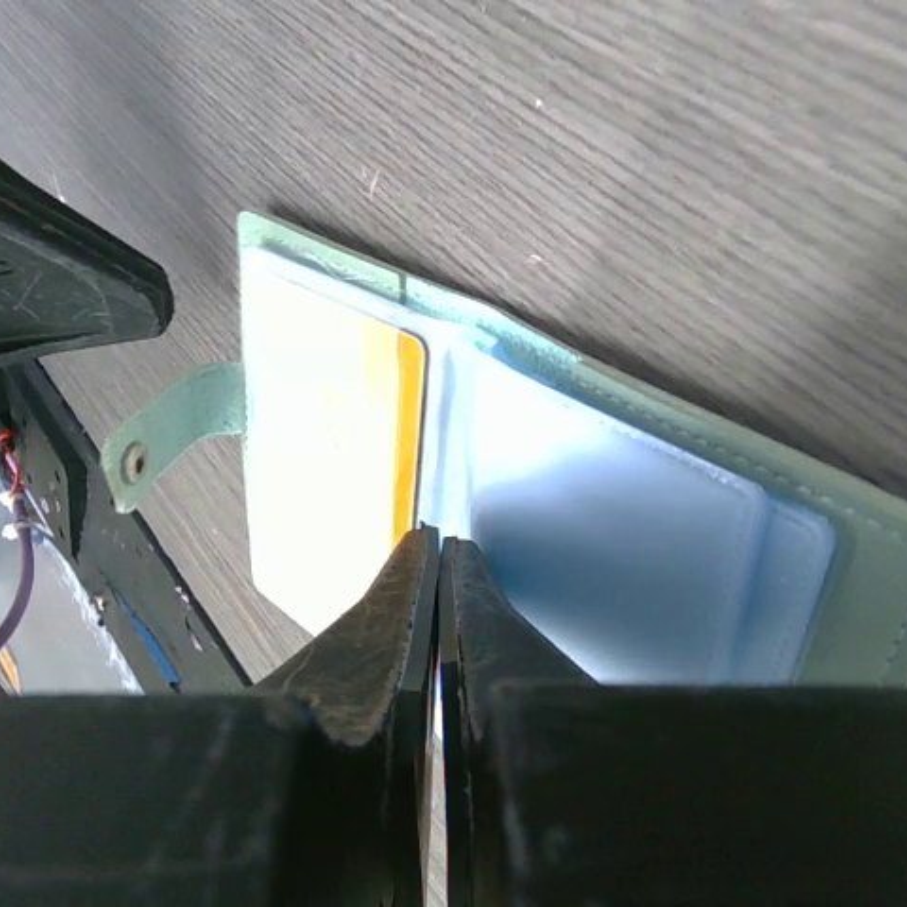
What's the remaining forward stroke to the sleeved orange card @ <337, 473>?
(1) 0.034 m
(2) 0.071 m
(1)
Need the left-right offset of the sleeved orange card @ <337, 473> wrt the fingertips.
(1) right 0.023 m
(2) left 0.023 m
(2)
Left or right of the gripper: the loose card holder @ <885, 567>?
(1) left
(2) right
(2)
